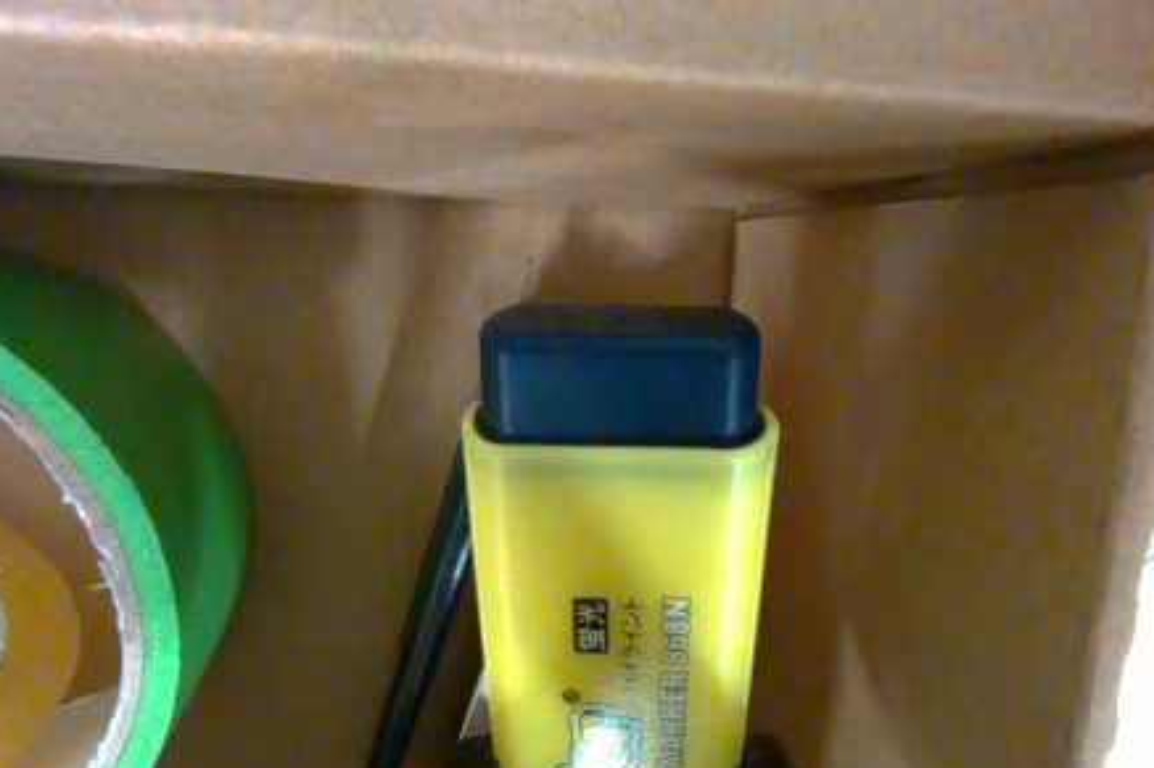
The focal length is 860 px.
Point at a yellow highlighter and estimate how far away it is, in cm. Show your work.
Location: (616, 426)
Opposite edges: (484, 626), (753, 626)
Span in pixels = 753 - 484 = 269 px
Physical span ≈ 2.4 cm
Distance from the camera = focal length × physical span / span in pixels = 860 × 2.4 / 269 = 7.7 cm
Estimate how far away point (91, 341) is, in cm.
11.6
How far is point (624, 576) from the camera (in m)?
0.075
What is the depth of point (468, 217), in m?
0.148
